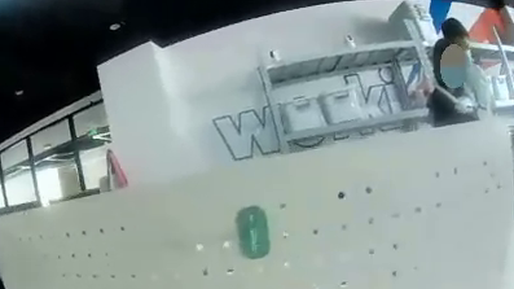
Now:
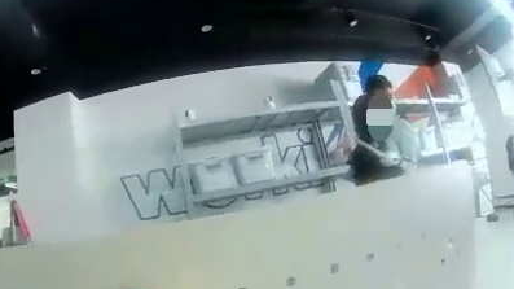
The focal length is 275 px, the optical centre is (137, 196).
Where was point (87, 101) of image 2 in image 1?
[170, 48]
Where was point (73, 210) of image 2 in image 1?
[169, 154]
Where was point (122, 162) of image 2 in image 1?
[213, 105]
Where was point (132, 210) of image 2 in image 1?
[226, 151]
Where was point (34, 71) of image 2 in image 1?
[113, 27]
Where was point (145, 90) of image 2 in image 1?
[226, 32]
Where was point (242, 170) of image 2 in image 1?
[330, 109]
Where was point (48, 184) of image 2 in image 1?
[142, 131]
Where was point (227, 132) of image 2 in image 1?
[311, 72]
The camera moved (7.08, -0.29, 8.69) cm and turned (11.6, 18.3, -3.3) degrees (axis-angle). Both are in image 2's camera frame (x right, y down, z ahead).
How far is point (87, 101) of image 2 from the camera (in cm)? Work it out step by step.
Same point in image 1: (170, 48)
Lens distortion: too large to triangulate
Depth: about 287.9 cm
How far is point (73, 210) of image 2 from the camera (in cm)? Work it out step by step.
Same point in image 1: (169, 154)
Lens distortion: small
Without the rotation = (169, 154) rotated by (-11.6, -18.3, 3.3) degrees = (81, 210)
Disparity in x = 81 - 73 = 8 px, too small to triangulate
Depth: about 253.5 cm
